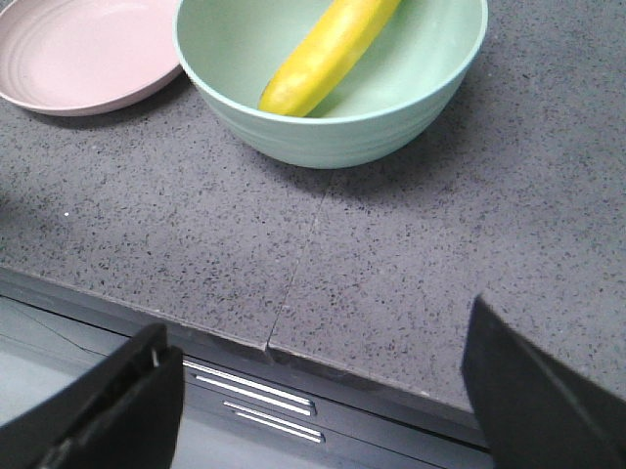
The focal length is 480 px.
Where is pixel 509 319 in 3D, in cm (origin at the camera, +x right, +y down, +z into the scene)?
(12.0, 5.8, 29.2)

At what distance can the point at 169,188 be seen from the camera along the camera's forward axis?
357mm

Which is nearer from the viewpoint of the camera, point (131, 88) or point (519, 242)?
point (519, 242)

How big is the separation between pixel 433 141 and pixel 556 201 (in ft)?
0.309

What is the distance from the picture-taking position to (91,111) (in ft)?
1.232

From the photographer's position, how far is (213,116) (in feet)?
1.282

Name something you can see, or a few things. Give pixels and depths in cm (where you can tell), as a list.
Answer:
- banana [327, 50]: 33.9 cm
- bowl [392, 106]
- bare pink plate [78, 54]: 43.3 cm

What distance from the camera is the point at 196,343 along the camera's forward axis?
0.352 metres

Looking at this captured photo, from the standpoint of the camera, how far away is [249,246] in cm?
32.8

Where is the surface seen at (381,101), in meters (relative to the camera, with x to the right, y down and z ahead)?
(0.056, -0.095, 0.375)

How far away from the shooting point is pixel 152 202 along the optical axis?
0.351 metres

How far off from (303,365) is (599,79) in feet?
1.049

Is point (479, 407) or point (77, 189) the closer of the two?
point (479, 407)

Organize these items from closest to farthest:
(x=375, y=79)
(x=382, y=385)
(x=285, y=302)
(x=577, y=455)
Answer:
(x=577, y=455) < (x=382, y=385) < (x=285, y=302) < (x=375, y=79)

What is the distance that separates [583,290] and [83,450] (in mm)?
303

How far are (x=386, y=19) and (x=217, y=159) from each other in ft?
0.526

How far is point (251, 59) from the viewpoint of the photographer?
1.229ft

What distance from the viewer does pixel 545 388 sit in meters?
0.080
